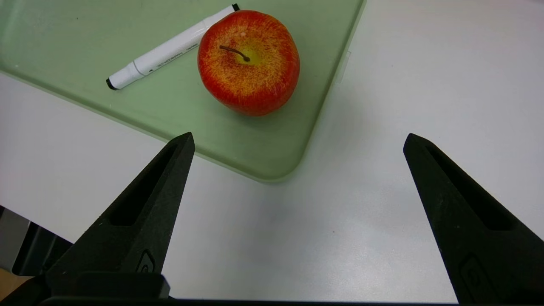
- Give the depth of the point at (332, 39) relative to the camera.
- 25.3 cm from the camera.
- Estimate the camera's range to the white marker near (168, 49).
- Around 26.5 cm.
- Depth to the point at (330, 199), please.
- The depth is 24.9 cm.
